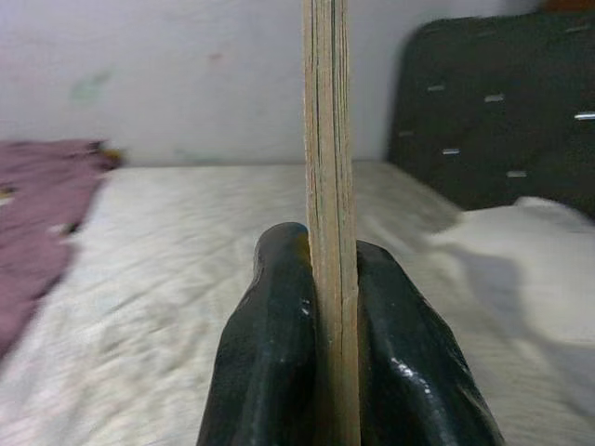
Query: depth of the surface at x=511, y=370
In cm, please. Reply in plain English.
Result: The camera depth at the surface at x=511, y=370 is 62.1 cm.
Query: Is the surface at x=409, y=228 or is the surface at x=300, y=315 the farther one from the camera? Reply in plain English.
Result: Between the surface at x=300, y=315 and the surface at x=409, y=228, the one that lies farther from the camera is the surface at x=409, y=228.
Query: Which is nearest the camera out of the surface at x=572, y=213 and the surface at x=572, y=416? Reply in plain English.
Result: Of the surface at x=572, y=213 and the surface at x=572, y=416, the lower depth value goes to the surface at x=572, y=416.
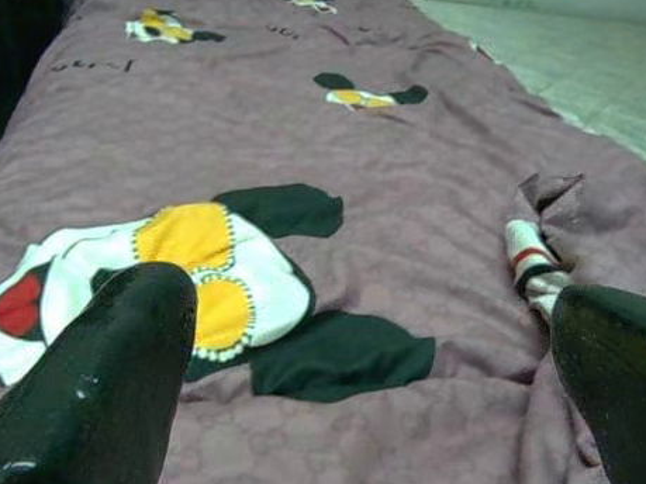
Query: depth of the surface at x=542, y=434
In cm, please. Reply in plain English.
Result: The camera depth at the surface at x=542, y=434 is 24.6 cm.
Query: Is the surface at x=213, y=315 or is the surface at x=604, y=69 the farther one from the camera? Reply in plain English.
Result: Between the surface at x=604, y=69 and the surface at x=213, y=315, the one that lies farther from the camera is the surface at x=604, y=69.
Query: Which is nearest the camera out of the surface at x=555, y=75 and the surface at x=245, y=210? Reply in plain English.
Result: Of the surface at x=555, y=75 and the surface at x=245, y=210, the lower depth value goes to the surface at x=245, y=210.
